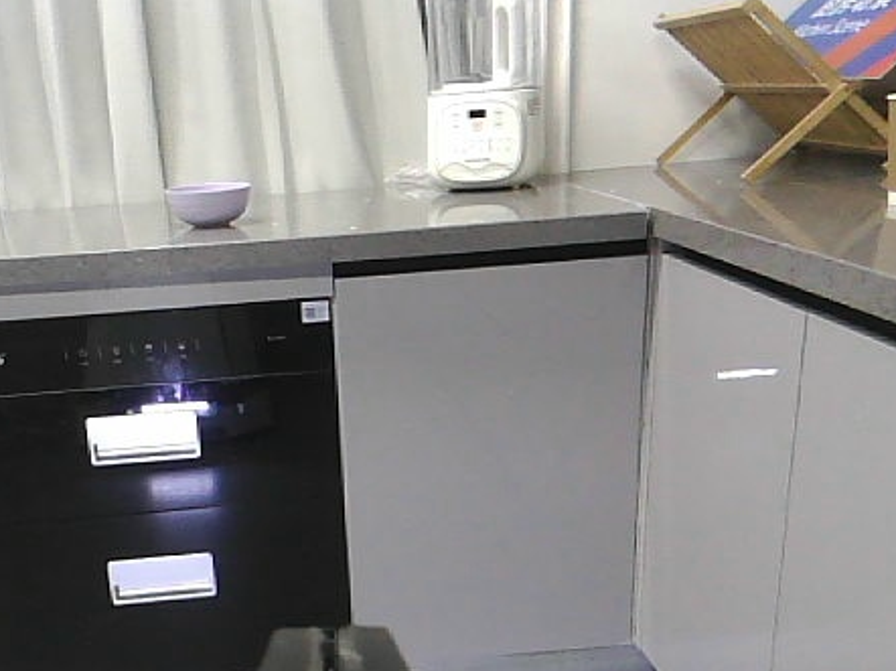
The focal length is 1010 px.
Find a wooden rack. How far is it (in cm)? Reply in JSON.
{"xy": [765, 65], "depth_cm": 163.1}
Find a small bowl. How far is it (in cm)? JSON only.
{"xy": [205, 203], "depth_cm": 149.8}
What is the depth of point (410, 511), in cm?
156.8
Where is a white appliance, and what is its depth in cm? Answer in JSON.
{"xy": [485, 37], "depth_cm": 175.8}
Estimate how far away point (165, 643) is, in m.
1.62
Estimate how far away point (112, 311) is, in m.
1.42
